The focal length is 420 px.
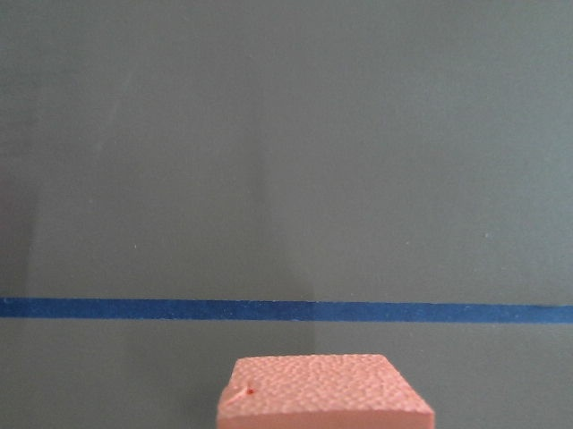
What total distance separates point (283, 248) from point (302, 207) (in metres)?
0.02

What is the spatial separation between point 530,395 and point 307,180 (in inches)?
6.39

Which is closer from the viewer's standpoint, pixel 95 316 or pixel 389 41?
pixel 95 316

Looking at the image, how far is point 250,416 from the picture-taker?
0.390 feet

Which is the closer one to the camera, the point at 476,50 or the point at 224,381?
the point at 224,381

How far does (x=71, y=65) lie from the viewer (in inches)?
8.42

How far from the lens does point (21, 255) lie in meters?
0.20

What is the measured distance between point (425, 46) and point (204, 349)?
199mm

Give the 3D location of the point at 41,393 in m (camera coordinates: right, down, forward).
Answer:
(-0.118, 0.086, 0.199)

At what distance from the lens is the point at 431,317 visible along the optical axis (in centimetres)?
21.6

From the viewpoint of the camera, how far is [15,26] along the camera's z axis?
0.699 ft

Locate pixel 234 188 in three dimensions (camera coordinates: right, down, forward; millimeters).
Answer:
(-27, -15, 214)

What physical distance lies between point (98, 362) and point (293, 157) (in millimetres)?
141

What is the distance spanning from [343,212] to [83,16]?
0.17m

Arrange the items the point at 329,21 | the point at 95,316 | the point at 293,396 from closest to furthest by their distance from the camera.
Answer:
the point at 293,396, the point at 95,316, the point at 329,21

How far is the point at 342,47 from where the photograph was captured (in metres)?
0.23

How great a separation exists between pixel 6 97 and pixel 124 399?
163 mm

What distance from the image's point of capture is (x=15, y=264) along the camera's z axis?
203 millimetres

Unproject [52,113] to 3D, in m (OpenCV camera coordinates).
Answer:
(-0.119, -0.053, 0.211)

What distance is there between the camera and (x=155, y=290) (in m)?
0.21

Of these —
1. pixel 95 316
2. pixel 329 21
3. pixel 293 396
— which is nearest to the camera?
pixel 293 396

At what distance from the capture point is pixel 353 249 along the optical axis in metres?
0.22
